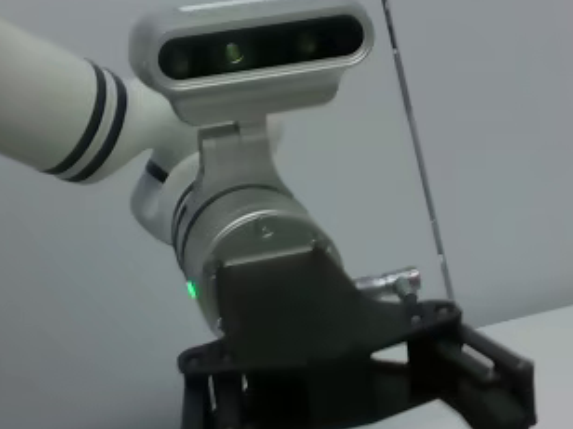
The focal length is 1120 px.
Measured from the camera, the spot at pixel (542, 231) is 91 centimeters away.
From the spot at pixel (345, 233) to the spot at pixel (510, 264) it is 14 centimeters.
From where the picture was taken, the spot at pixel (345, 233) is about 91 centimeters away.
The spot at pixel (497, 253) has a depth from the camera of 91 centimeters.
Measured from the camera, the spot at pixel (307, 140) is 90 centimeters away.
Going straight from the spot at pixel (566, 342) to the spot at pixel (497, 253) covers 10 centimeters.
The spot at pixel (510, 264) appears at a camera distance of 91 centimeters.
